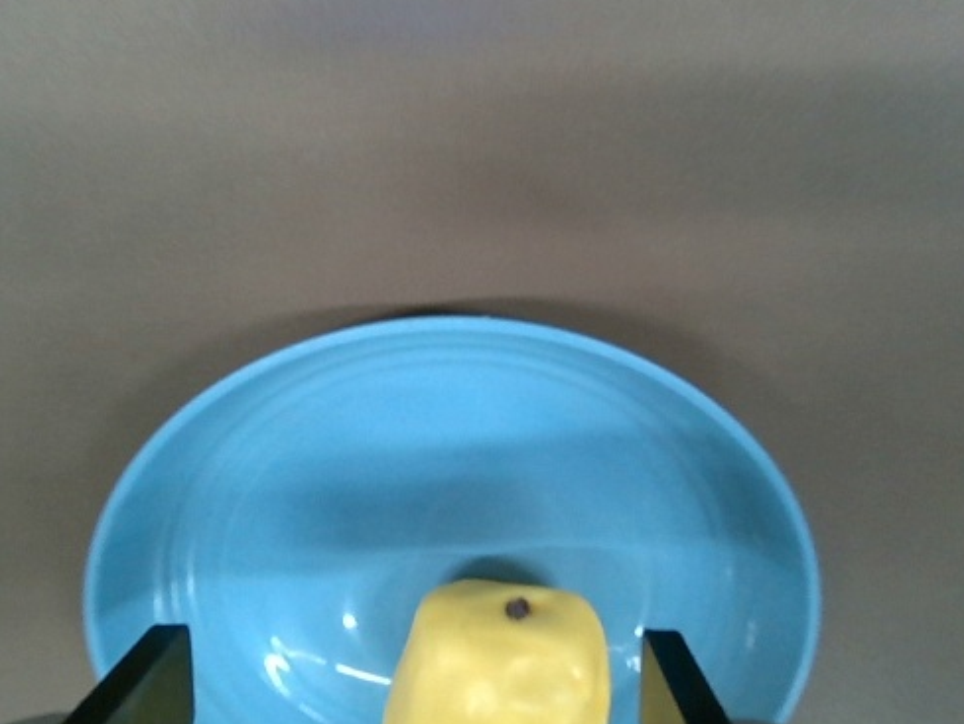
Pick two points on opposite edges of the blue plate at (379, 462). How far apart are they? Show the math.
True size ≈ 18.7 cm
Edge pixels: (87, 577), (817, 577)
Apparent size = 817 - 87 = 730 px
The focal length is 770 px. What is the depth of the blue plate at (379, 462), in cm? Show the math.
Depth = focal length × true size / apparent size = 770 × 18.7 / 730 = 19.7 cm
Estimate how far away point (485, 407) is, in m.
0.197
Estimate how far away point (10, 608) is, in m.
0.229
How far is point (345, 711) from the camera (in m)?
0.238
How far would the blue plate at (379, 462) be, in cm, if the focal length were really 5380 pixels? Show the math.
Depth = focal length × true size / apparent size = 5380 × 18.7 / 730 = 137.8 cm
